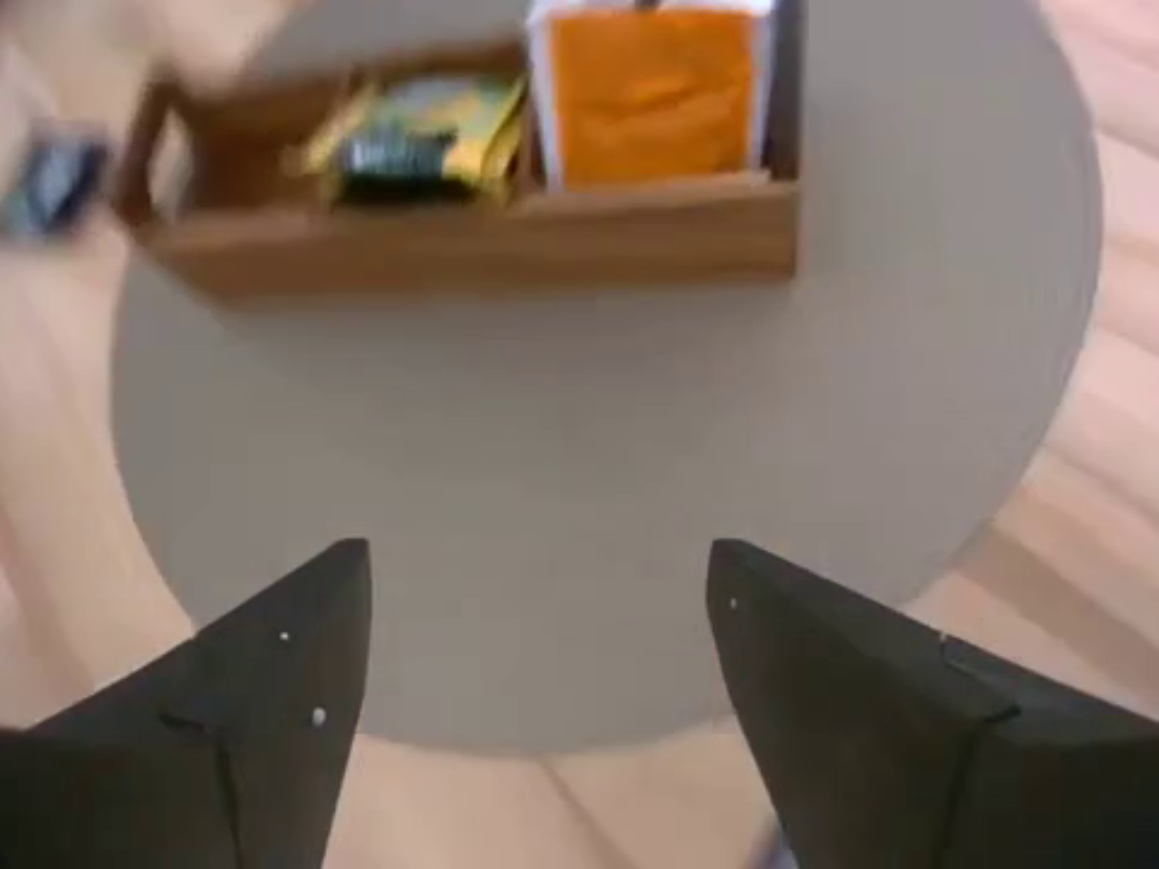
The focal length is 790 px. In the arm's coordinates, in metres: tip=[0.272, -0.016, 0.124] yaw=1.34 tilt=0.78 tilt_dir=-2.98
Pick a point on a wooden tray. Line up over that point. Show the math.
Wooden tray: at (252, 240)
Going straight down, the gripper lands at: (675, 653)
Gap right in the image ≈ -0.130 m
Gap up in the image ≈ 0.144 m
Image right, in the arm's axes = (cos(yaw), sin(yaw)) = (cos(1.34), sin(1.34)) = (0.229, 0.973)
Image up, in the arm's axes = (-sin(yaw), cos(yaw)) = (-0.973, 0.229)
Move = gap right × image right + gap up × image up = -0.130 × (0.229, 0.973) + 0.144 × (-0.973, 0.229) = (-0.170, -0.094) m
Target = tip + move = (0.272, -0.016) + (-0.170, -0.094) = (0.102, -0.110) m
Distance to move = √((-0.170)² + (-0.094)²) = 0.194 m
Lined up already (within 0.02 m)? 0.194 ≥ 0.02, so no
